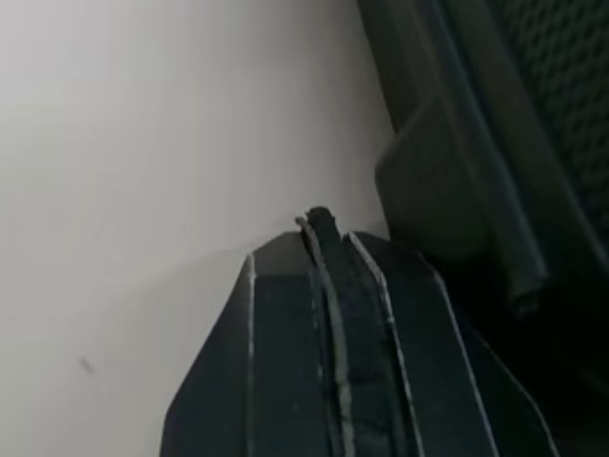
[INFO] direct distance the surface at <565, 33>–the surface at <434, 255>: 28 millimetres
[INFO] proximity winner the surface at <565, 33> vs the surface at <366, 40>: The surface at <565, 33>
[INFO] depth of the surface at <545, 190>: 65 millimetres
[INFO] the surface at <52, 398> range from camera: 92 millimetres
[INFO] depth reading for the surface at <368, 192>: 110 millimetres
